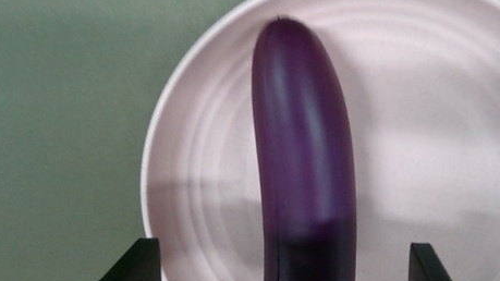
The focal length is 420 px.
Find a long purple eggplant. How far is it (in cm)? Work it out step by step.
Position in the image: (300, 110)
Endpoints: (262, 192), (354, 189)
Apparent span = √((354 − 262)² + (192 − 189)²) = 92 px
True span ≈ 3.6 cm
Depth = focal length × true span ÷ apparent span = 420 × 3.6 ÷ 92 = 16.4 cm
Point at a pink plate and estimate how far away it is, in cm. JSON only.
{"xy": [488, 157], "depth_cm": 18.7}
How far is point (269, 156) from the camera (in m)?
0.16
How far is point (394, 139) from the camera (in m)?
0.19
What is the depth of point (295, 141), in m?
0.15
